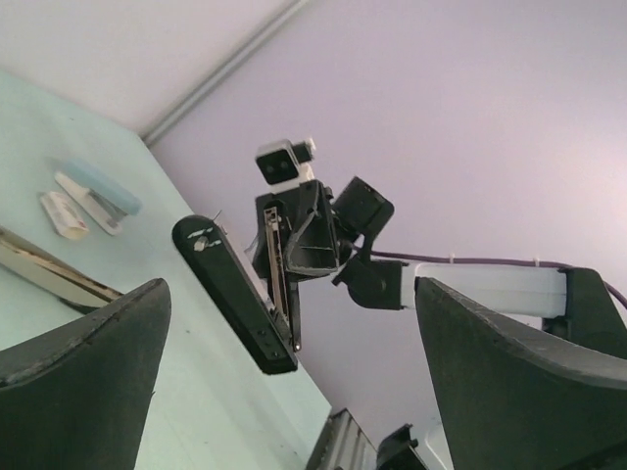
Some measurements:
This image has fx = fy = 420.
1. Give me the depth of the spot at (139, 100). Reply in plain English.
The z-distance from the camera to the spot at (139, 100) is 32.7 in.
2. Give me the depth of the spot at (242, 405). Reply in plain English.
The z-distance from the camera to the spot at (242, 405) is 21.3 in.
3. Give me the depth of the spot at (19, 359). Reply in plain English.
The z-distance from the camera to the spot at (19, 359) is 3.0 in.
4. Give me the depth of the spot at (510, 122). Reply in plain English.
The z-distance from the camera to the spot at (510, 122) is 32.2 in.
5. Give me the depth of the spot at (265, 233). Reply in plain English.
The z-distance from the camera to the spot at (265, 233) is 16.1 in.
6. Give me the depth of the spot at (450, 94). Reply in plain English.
The z-distance from the camera to the spot at (450, 94) is 33.0 in.
